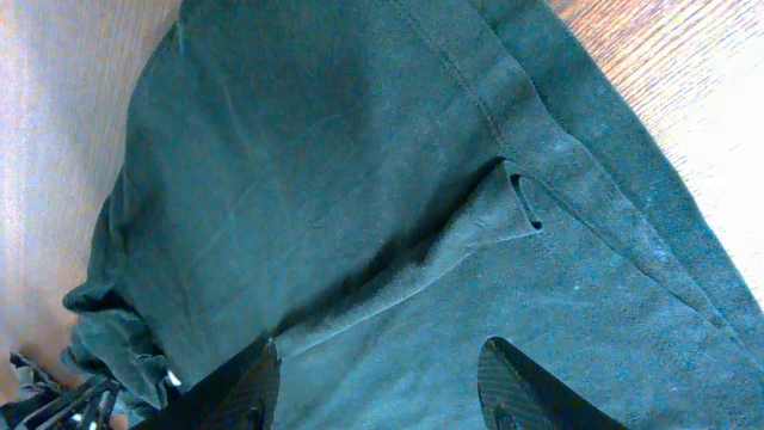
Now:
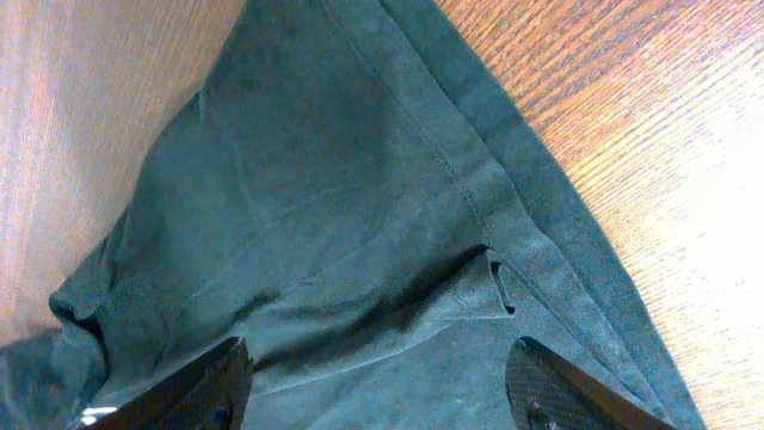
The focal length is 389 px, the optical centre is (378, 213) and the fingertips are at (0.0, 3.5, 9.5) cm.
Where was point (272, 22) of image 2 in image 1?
out of view
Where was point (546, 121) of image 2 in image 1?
out of view
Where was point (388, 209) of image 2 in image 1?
[394, 132]
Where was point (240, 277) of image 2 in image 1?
[245, 228]
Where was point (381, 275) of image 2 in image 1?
[392, 208]
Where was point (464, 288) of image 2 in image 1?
[483, 207]
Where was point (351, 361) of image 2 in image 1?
[371, 306]
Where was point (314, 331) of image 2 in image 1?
[331, 280]
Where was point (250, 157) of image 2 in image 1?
[238, 90]
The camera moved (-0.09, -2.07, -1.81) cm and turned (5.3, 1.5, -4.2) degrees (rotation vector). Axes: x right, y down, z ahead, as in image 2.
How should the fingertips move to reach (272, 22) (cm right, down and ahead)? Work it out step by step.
Same point in image 1: out of view, so can't triangulate
Estimated depth ≈ 20.9 cm
Right of the camera ≈ -5.8 cm
Down from the camera ≈ -10.4 cm
From the fingertips = (right, down, depth) - fingertips = (-5.8, -10.4, 20.9) - (0.0, 3.5, 9.5) = (-5.8, -13.9, 11.4) cm
Between the fingers? no
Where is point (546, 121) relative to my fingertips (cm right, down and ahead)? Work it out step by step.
Same point in image 1: out of view, so can't triangulate
Estimated depth ≈ 16.9 cm
Right of the camera = (x - centre x) * depth / focal length = (546 - 378) * 16.9 / 389 = 7.3 cm
Down from the camera = (y - centre y) * depth / focal length = (121 - 213) * 16.9 / 389 = -4.0 cm
From the fingertips = (right, down, depth) - fingertips = (7.3, -4.0, 16.9) - (0.0, 3.5, 9.5) = (7.3, -7.5, 7.4) cm
Between the fingers? no
